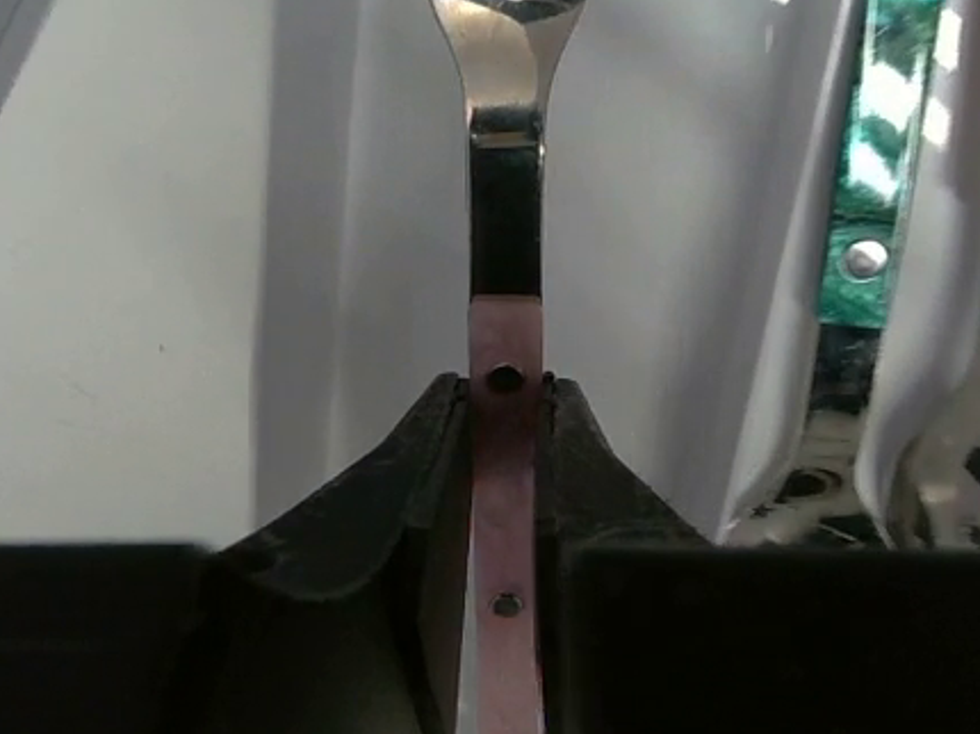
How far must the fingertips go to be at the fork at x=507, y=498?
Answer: Approximately 1.7 centimetres.
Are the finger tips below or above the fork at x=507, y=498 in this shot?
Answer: Above.
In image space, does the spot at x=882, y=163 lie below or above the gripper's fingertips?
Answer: Above.
